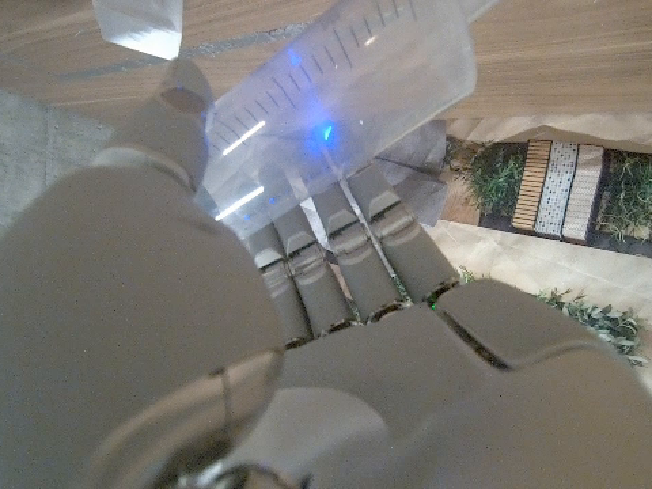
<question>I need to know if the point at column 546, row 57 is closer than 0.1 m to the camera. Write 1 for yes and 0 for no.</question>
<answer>0</answer>
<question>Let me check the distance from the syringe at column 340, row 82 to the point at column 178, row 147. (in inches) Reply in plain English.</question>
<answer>The distance separating the syringe at column 340, row 82 and the point at column 178, row 147 is roughly 2.2 in.</answer>
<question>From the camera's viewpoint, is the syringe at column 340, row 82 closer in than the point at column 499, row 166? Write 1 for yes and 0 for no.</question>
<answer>1</answer>
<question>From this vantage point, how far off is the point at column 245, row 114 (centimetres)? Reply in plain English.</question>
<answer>In camera coordinates, the point at column 245, row 114 has a depth of 11.2 cm.</answer>
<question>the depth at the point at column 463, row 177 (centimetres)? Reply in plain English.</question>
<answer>The point at column 463, row 177 is at a depth of 46.2 cm.</answer>
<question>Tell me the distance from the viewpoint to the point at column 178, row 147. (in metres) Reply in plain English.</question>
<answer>The estimated depth of the point at column 178, row 147 from the camera is 0.079 m.</answer>
